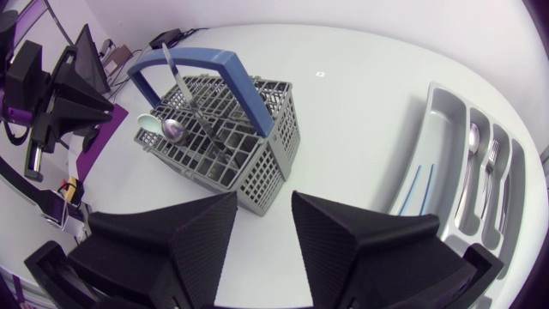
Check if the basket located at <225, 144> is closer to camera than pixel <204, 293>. Nope.
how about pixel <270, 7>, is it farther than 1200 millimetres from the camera Nope.
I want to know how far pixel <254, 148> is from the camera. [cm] 18.7
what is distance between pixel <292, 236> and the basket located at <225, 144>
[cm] 15.3
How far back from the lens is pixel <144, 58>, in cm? 17.4
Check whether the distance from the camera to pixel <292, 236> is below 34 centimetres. Yep.
